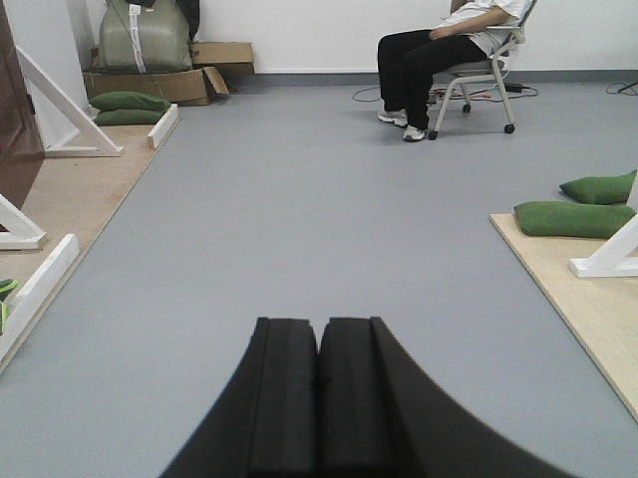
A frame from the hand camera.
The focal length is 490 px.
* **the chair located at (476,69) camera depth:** 2.833 m
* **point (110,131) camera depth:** 3.016 m
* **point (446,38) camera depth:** 2.721 m
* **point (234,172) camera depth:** 2.516 m
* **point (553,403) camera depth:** 1.213 m
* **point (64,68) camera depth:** 2.872 m
